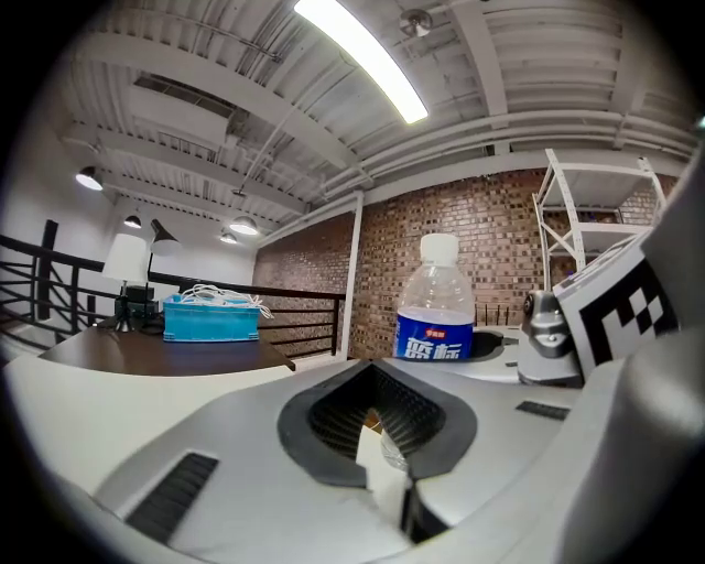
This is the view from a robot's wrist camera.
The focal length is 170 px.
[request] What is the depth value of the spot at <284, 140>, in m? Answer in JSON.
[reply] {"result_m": 1.67}
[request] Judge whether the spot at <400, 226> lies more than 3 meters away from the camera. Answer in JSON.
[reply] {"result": false}
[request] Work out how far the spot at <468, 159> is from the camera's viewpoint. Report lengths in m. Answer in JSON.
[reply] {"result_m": 1.45}
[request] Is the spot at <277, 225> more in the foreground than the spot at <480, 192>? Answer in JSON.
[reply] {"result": false}
